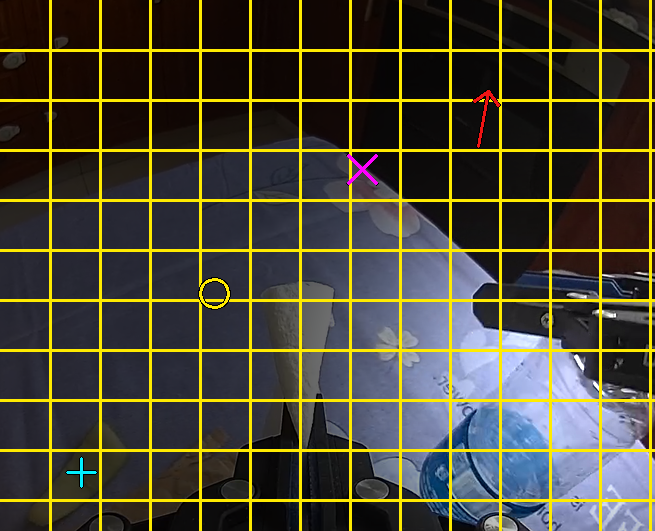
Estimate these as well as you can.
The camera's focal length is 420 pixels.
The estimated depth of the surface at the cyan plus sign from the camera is 21 cm.
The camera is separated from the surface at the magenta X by 50 cm.
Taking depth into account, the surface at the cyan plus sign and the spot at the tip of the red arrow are 90 cm apart.
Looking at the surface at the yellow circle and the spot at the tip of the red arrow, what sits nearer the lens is the surface at the yellow circle.
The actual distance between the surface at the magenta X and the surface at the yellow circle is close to 26 cm.
